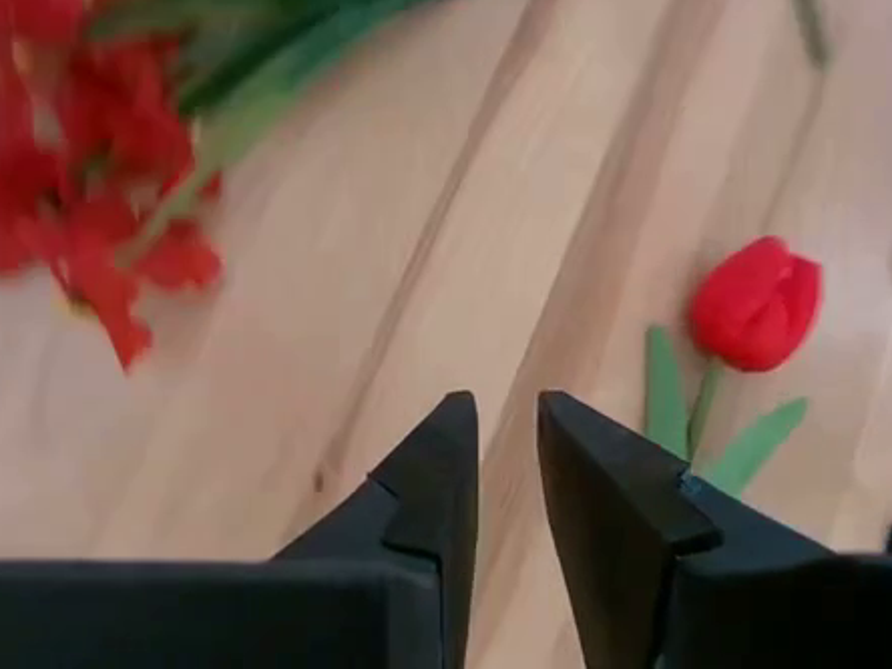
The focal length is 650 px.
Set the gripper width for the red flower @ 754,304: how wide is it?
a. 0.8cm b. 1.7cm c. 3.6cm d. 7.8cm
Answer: c
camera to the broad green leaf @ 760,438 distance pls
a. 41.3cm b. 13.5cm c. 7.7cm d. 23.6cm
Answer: d
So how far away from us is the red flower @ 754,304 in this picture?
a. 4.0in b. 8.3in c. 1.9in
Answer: b
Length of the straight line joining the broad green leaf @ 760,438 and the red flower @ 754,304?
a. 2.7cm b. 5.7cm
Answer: b
